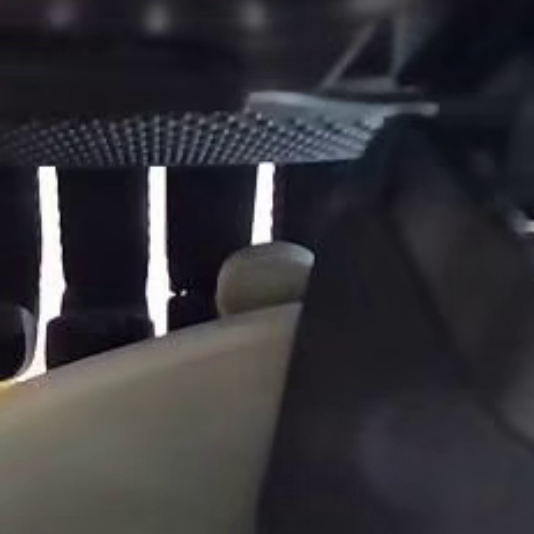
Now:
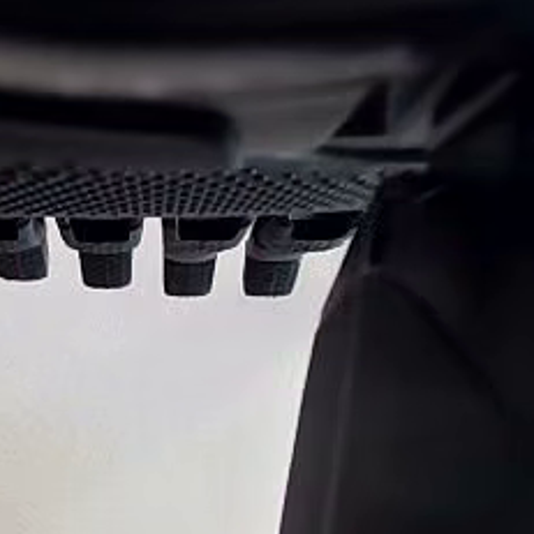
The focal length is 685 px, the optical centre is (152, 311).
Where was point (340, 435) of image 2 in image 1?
on the gripper
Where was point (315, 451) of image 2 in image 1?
on the gripper
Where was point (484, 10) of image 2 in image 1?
moved
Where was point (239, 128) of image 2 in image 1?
on the gripper
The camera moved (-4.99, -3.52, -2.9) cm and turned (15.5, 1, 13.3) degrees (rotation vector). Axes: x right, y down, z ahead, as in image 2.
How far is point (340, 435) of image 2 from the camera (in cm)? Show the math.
In image 1: it moves with the camera, so can't triangulate
Depth ≈ 5.6 cm
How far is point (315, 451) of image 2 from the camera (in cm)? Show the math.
In image 1: it moves with the camera, so can't triangulate
Depth ≈ 6.1 cm
